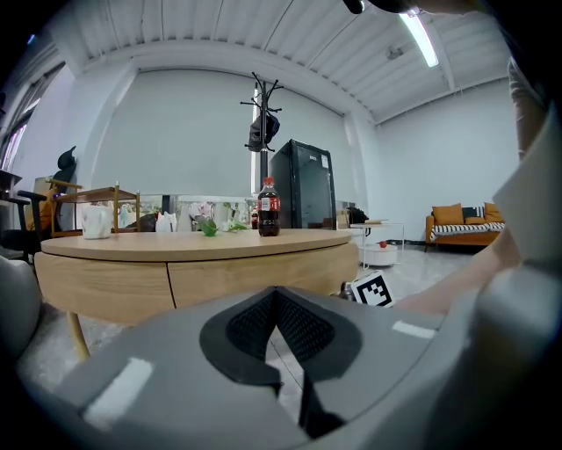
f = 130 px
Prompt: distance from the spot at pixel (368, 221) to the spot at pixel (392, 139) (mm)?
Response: About 2458mm.

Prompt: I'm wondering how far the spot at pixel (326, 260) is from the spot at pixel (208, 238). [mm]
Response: About 291mm, straight-line.

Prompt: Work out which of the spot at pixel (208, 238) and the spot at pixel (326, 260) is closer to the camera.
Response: That's the spot at pixel (326, 260).

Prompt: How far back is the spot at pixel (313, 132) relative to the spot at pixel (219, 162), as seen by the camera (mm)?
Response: 536mm more distance.

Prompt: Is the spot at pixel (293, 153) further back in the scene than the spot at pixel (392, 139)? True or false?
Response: false

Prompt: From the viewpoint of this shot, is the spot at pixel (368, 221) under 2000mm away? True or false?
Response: true

